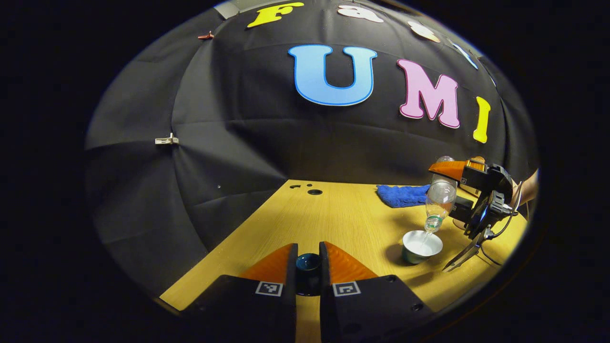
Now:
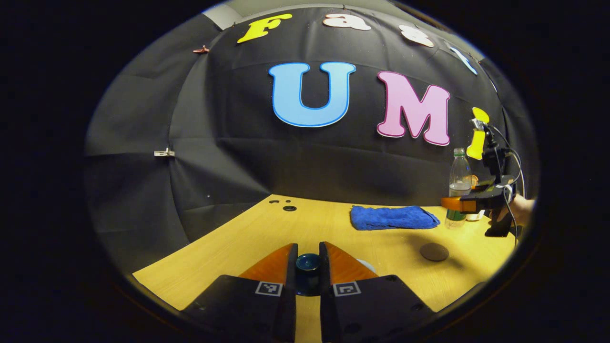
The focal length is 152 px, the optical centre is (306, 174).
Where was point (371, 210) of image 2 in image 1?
[398, 189]
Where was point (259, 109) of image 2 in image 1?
[278, 89]
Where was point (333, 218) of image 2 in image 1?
[364, 198]
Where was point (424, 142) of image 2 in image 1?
[439, 124]
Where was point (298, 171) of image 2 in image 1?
[322, 152]
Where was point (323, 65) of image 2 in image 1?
[346, 49]
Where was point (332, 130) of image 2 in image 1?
[358, 110]
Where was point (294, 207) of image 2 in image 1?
[319, 191]
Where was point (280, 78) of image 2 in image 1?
[302, 59]
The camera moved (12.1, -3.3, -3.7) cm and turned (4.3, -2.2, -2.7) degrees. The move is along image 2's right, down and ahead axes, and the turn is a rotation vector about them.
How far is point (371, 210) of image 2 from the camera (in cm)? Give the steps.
In image 1: (398, 189)
Lens distortion: too large to triangulate
Depth by eye: about 50.5 cm
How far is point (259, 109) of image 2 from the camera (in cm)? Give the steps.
In image 1: (278, 89)
Lens distortion: too large to triangulate
Depth by eye: about 54.8 cm
